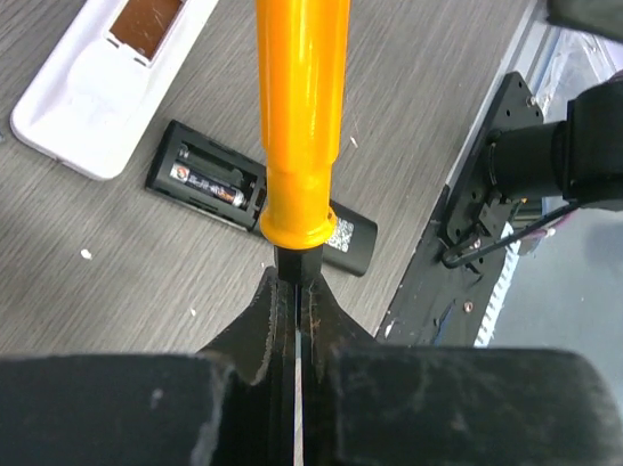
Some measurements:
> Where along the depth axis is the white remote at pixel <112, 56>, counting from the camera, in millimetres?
195 mm
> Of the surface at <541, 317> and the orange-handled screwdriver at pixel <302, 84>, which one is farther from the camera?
the surface at <541, 317>
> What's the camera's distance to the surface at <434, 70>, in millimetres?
368 mm
